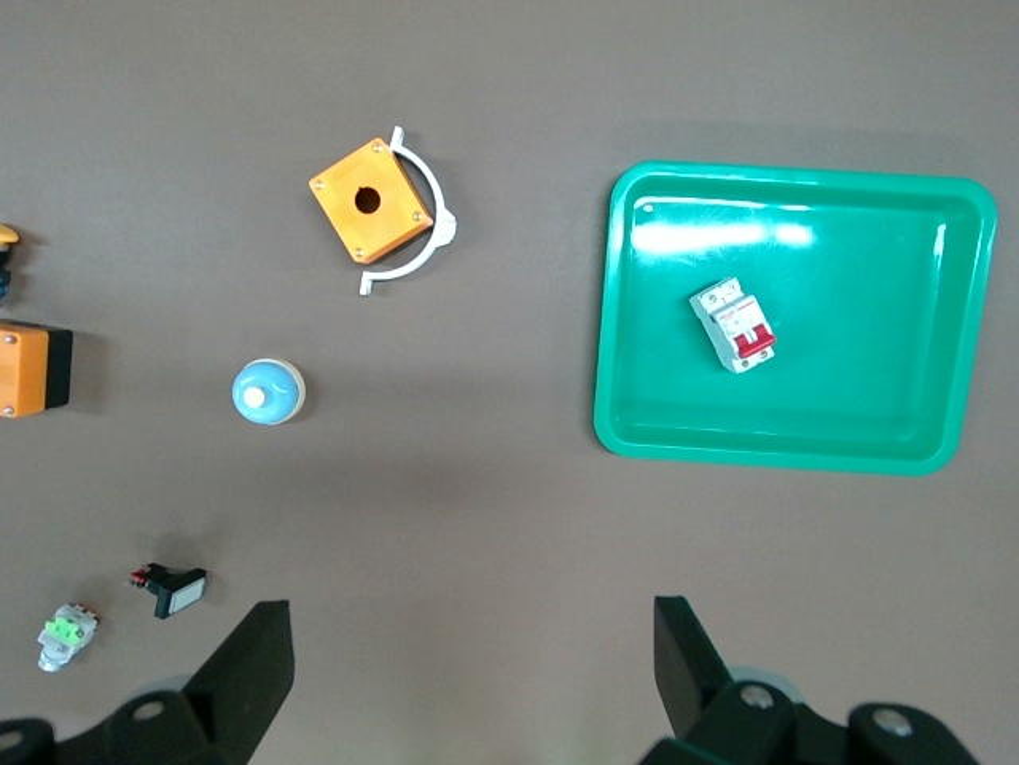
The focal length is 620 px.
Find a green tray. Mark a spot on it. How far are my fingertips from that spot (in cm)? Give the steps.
Where the fingertips would meet: at (472, 609), depth ≈ 16.4 cm
Green tray: at (865, 266), depth ≈ 55.6 cm
Ahead = object depth - fingertip depth = 55.6 - 16.4 = 39.2 cm
Right of the fingertips ≈ 33.1 cm
Down from the fingertips ≈ -16.7 cm
Distance = √(ahead² + right² + down²) = √(39.2² + 33.1² + (-16.7)²) = 54.0 cm
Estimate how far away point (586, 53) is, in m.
0.539
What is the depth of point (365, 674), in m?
0.641
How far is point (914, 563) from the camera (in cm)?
59.7
